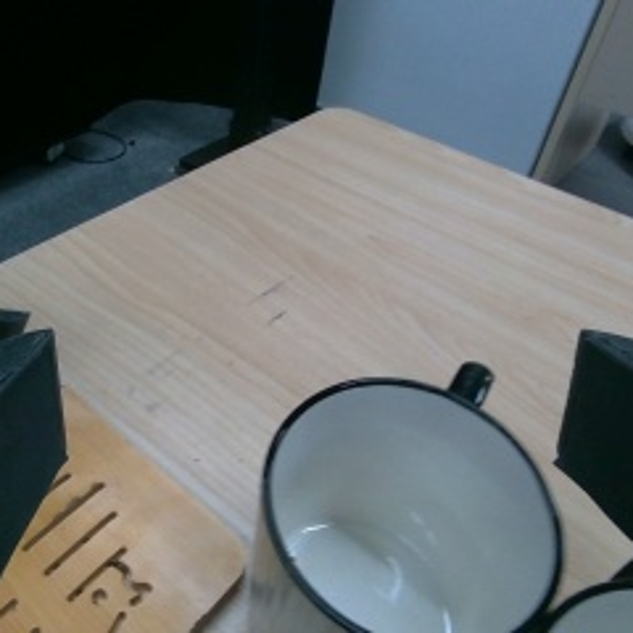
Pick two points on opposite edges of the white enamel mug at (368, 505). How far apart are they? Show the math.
Actual size ≈ 8.6 cm
Edge pixels: (259, 505), (552, 505)
Size in pixels = 552 − 259 = 293 px
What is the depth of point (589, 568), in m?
0.254
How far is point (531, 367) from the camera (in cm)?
34.2
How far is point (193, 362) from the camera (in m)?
0.330
